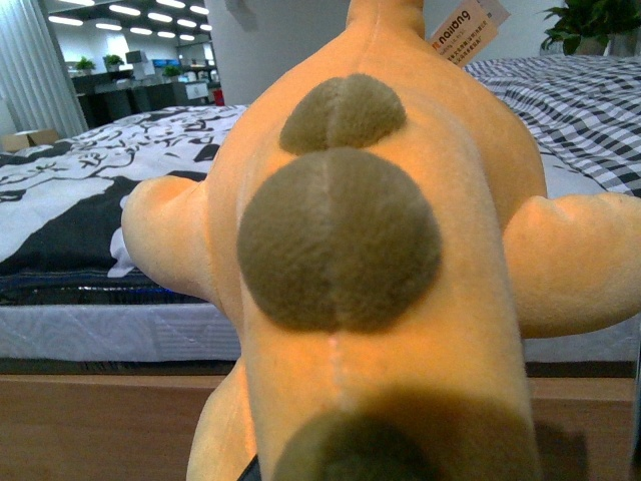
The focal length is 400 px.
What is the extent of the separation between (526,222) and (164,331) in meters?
0.286

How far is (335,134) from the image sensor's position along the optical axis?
0.066 m

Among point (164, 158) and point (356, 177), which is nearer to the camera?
point (356, 177)

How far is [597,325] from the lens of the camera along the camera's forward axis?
0.110 meters

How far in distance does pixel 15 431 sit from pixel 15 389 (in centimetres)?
5.1

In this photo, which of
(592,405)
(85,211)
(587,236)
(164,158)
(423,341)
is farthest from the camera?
(164,158)

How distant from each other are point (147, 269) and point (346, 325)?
0.103 meters

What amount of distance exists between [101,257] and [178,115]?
1.127 m

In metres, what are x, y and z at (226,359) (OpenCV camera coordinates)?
(-0.075, 0.092, 0.320)

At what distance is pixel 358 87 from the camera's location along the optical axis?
0.068m

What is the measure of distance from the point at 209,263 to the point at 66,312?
278 millimetres

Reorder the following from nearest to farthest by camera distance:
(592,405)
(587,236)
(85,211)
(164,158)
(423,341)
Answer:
(423,341) < (587,236) < (592,405) < (85,211) < (164,158)

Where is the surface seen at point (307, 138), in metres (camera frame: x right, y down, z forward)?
(-0.002, -0.018, 0.067)

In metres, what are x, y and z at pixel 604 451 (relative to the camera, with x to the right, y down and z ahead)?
(0.201, 0.147, 0.281)

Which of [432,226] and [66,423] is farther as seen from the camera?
[66,423]

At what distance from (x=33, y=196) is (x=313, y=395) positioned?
1.845ft

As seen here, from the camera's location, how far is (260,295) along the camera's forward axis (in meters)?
0.064

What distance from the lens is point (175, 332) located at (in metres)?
0.316

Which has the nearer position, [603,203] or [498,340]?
[498,340]

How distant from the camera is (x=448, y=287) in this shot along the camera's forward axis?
0.210ft

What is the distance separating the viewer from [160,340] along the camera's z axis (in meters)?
0.321

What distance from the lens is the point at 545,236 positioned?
0.107 m

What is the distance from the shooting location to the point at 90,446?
1.197ft
